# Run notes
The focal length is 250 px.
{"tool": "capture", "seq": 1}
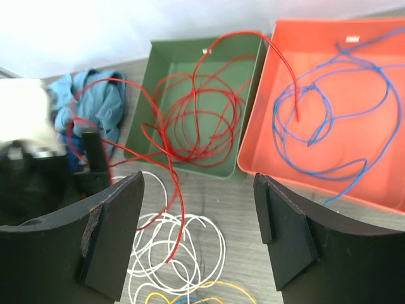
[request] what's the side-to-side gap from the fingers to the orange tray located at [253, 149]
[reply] right 7.1 cm
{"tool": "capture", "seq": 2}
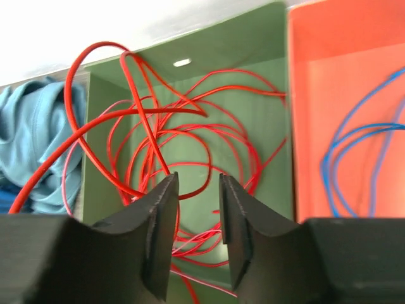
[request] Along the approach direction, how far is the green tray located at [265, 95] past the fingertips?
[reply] 8.7 cm
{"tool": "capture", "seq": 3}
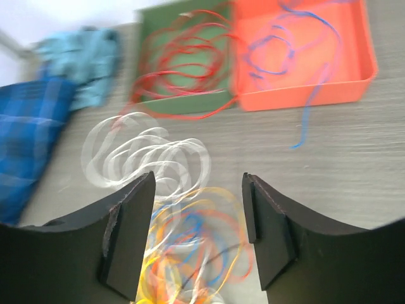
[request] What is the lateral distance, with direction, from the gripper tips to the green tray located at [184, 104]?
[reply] left 3.0 cm
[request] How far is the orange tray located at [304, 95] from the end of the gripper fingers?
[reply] 25.9 cm
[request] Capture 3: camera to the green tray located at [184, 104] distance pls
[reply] 41.5 cm
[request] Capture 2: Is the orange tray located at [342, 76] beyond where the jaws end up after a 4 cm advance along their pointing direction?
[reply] yep
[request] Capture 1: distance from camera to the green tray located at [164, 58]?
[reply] 43.3 cm
